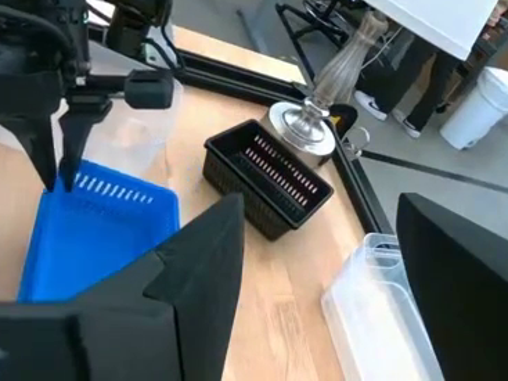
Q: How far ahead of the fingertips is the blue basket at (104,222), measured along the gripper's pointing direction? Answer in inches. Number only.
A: 11.2
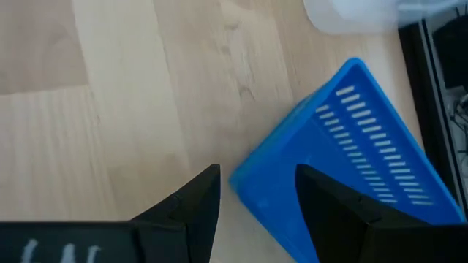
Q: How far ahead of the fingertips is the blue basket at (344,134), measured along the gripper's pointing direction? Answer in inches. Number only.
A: 3.1
